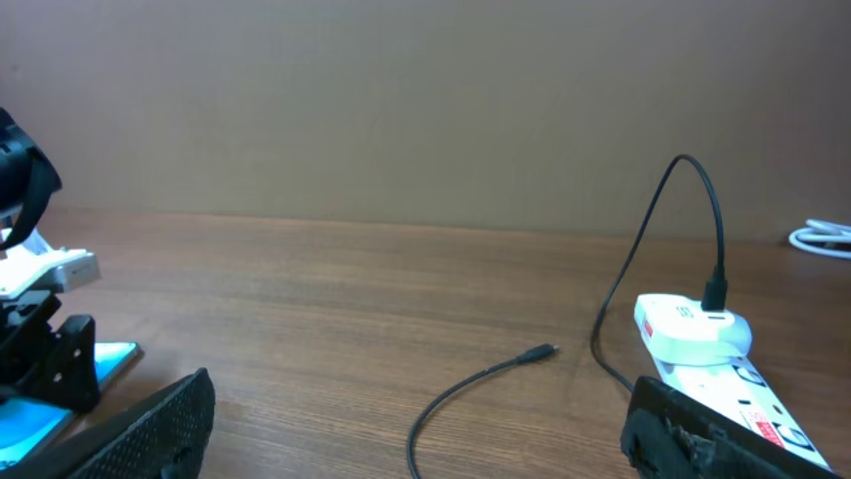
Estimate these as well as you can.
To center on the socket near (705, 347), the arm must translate right.
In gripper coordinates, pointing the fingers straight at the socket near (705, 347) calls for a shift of 206 millimeters right and 131 millimeters down.
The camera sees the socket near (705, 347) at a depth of 311 millimeters.
